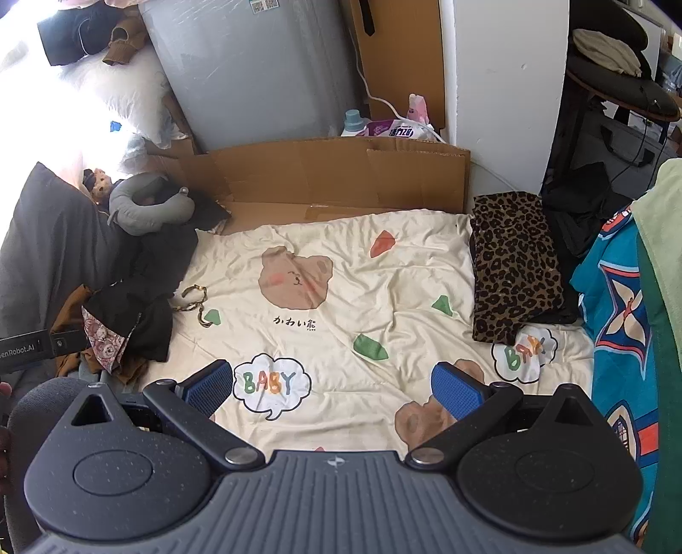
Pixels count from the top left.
So how far away from us is pixel (593, 314) in this picture, in mm? No need to be exact. Answer in a sentence.
The z-distance from the camera to pixel (593, 314) is 500 millimetres.

Camera-to-pixel (507, 256) range, in mm? No need to be exact. Answer in a sentence.
The distance between the camera and pixel (507, 256) comes out to 602 millimetres.

Given pixel (102, 438) and pixel (317, 37), return the one farther from the camera. Answer in a sentence.
Of pixel (102, 438) and pixel (317, 37), the one sitting further away is pixel (317, 37).

depth from camera for pixel (120, 331)
(in mm) No need to be exact. Answer in a sentence.
The distance between the camera and pixel (120, 331) comes out to 648 millimetres.

Looking at this photo, what's the depth of pixel (436, 261), in mm? No need to be exact. Answer in a sentence.
Pixel (436, 261) lies at roughly 708 millimetres from the camera.

